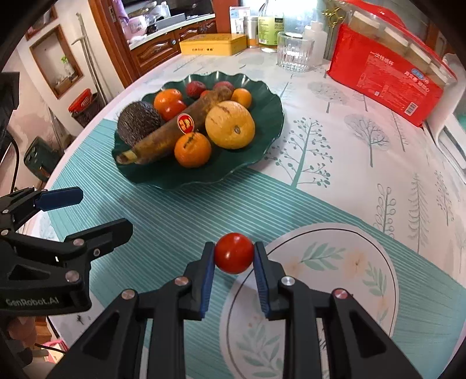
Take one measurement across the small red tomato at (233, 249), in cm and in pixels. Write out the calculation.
True size ≈ 2.8 cm
Edge pixels: (232, 274), (235, 232)
Size in pixels = √((235 − 232)² + (274 − 232)²) = 42 px
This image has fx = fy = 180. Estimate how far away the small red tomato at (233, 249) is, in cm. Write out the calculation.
Distance from the camera = focal length × true size ÷ size in pixels = 180 × 2.8 ÷ 42 = 12.0 cm
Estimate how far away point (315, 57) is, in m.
0.307
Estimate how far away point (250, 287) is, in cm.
14.5
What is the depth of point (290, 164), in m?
0.196
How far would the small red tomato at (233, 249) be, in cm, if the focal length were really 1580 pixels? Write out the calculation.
Distance from the camera = focal length × true size ÷ size in pixels = 1580 × 2.8 ÷ 42 = 105.3 cm
